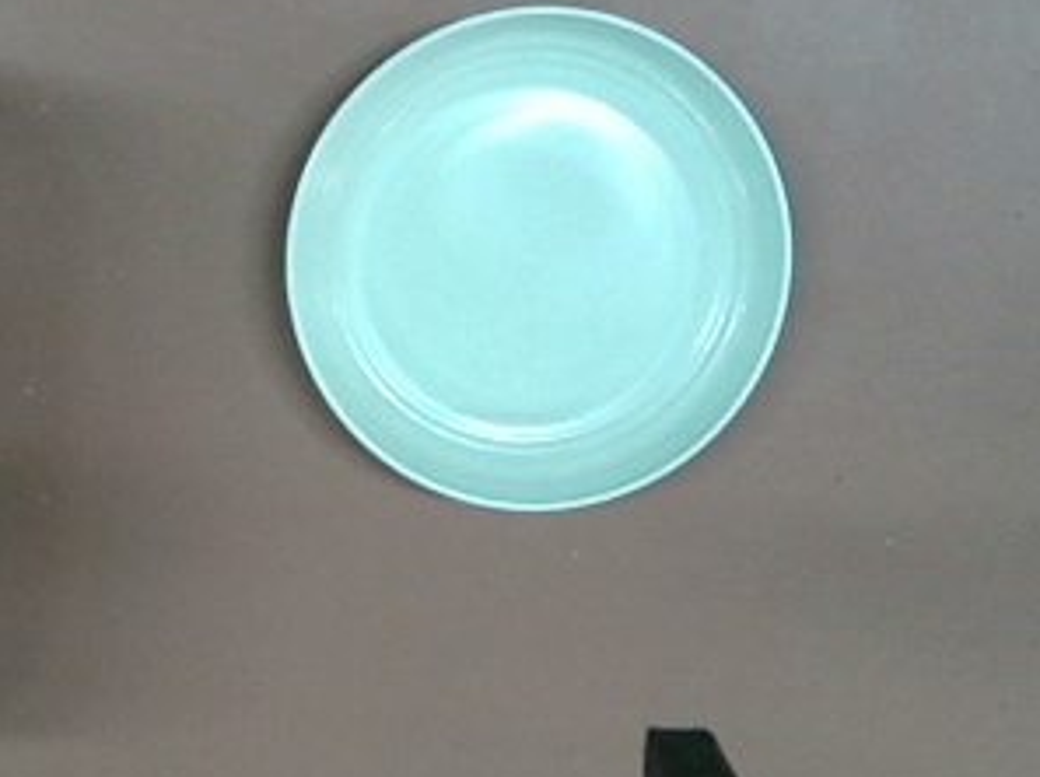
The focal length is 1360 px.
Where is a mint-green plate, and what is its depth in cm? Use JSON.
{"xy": [534, 257], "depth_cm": 54.6}
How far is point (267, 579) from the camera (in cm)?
56.4
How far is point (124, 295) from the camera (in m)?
0.548
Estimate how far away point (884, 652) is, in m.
0.579
